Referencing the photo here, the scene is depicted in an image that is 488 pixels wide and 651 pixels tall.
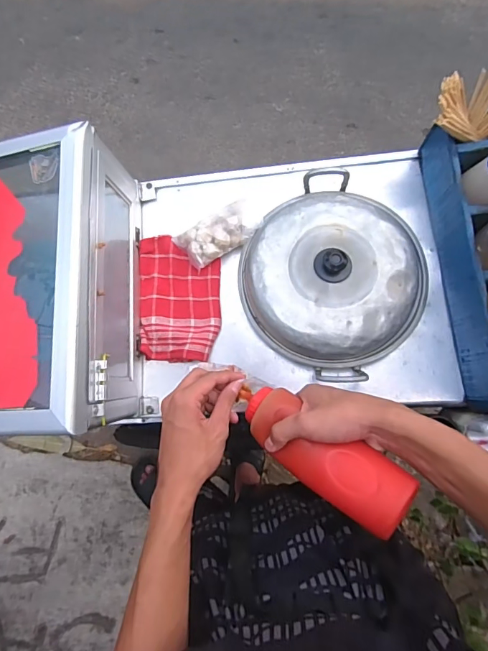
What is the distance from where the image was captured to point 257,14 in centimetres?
168.0

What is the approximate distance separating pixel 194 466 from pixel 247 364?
252 millimetres

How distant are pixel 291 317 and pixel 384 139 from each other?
1.368 m

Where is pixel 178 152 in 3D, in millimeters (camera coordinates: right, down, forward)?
(-260, -685, 1556)

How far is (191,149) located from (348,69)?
770 millimetres

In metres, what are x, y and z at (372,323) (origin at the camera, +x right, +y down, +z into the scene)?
(0.178, -0.004, 0.586)

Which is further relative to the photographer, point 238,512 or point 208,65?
point 208,65

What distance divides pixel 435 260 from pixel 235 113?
1251 mm

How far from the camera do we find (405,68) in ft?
5.463

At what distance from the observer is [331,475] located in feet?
1.392

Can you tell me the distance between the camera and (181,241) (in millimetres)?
667

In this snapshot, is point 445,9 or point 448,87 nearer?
point 448,87

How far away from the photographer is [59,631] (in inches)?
50.76

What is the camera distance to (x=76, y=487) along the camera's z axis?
1377mm

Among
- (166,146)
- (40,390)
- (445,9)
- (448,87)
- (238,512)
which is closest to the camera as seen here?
(40,390)

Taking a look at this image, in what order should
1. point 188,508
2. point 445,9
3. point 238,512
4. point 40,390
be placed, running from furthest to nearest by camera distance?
point 445,9
point 238,512
point 40,390
point 188,508

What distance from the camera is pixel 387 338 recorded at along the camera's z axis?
1.962 feet

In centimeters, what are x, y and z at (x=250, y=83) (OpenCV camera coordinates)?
(2.9, -99.9, 161.6)

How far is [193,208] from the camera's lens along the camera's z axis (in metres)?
0.711

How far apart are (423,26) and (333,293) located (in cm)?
173.6

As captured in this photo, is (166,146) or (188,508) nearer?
(188,508)

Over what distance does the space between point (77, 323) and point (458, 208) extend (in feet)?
1.696

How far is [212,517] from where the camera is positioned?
2.033 feet
